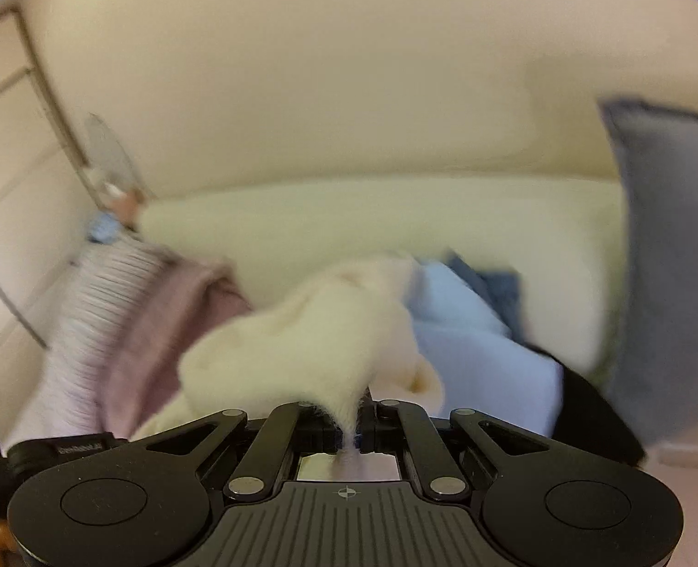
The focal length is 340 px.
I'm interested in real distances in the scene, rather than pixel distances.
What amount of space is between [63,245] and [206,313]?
1613mm

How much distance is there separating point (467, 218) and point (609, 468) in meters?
0.387

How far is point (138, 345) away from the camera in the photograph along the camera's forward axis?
2.091 ft

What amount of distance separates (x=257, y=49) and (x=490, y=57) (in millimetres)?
427

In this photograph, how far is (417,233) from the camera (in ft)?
1.465

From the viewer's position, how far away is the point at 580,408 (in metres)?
0.315

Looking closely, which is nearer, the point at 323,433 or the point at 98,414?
the point at 323,433

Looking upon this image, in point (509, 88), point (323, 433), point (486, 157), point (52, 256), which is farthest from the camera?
point (52, 256)

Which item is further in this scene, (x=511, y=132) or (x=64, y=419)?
(x=64, y=419)

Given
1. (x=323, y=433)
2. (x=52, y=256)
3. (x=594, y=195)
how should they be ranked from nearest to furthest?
(x=323, y=433) → (x=594, y=195) → (x=52, y=256)

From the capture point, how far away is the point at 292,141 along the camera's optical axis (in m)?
0.671

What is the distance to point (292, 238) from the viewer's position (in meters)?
0.581

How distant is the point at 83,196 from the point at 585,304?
7.656ft

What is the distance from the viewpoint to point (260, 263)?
639mm

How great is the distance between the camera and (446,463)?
63 mm

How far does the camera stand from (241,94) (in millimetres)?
629

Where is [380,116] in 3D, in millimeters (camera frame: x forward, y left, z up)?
(549, -56, 297)

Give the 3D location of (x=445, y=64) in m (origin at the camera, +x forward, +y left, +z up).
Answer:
(0.433, -0.151, 0.344)

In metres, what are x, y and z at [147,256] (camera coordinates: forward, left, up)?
(0.691, 0.469, 0.070)

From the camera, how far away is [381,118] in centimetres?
55.0

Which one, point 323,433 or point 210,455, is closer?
point 210,455

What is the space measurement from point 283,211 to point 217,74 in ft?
1.251

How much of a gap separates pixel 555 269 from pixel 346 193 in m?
0.320
